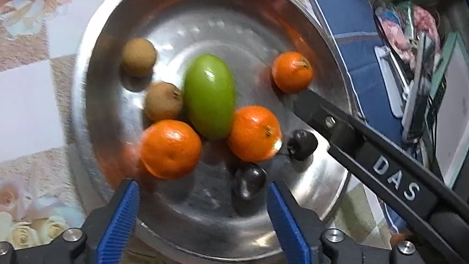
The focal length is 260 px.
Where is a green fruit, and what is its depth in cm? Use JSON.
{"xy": [208, 86], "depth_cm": 16.4}
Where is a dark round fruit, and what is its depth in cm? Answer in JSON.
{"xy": [303, 144], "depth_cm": 20.5}
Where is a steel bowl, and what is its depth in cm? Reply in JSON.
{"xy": [192, 9], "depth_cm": 20.9}
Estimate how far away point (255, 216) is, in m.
0.192
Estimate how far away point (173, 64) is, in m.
0.196
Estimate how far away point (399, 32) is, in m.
0.352
